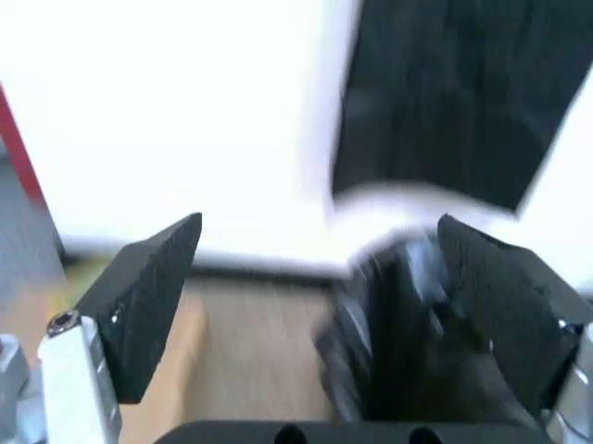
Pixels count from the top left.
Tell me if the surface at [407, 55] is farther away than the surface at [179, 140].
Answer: Nope.
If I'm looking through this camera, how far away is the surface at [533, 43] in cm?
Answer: 34.8 centimeters.
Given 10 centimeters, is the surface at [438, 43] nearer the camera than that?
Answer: Nope.
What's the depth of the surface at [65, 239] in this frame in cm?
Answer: 57.7 centimeters.
